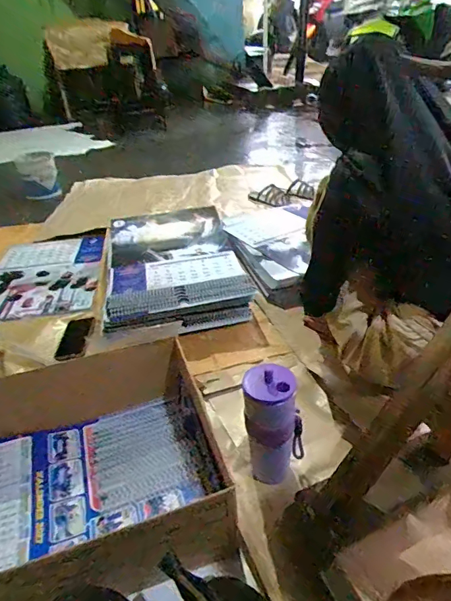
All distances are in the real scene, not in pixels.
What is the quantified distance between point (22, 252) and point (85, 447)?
967 mm

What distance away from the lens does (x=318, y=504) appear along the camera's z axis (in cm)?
72.8

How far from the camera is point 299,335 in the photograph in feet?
4.00

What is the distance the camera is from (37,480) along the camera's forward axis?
786 mm

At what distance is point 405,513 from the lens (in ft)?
2.37

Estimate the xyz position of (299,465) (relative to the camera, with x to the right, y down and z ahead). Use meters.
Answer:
(0.133, 0.300, 0.805)

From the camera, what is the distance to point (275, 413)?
0.70 metres

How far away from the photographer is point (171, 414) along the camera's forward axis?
0.89 m

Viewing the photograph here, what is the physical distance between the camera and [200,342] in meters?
1.16

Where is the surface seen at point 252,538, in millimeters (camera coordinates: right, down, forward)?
(41, 364, 678)

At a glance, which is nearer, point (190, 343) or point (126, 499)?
point (126, 499)

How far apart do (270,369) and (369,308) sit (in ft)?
0.99

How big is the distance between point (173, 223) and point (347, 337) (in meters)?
0.88

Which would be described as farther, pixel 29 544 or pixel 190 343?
pixel 190 343

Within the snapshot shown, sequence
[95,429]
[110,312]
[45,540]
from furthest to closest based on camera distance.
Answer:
[110,312] > [95,429] > [45,540]

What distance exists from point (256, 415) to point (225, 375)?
332 mm

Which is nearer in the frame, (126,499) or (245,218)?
(126,499)

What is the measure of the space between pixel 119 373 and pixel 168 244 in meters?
0.59

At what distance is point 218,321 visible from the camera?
116.6cm

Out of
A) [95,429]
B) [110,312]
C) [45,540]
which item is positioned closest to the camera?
[45,540]

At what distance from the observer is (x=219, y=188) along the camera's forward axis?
2129mm

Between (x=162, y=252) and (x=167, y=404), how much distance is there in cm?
63.0

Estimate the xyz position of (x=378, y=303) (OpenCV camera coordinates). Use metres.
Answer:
(0.304, 0.006, 0.882)
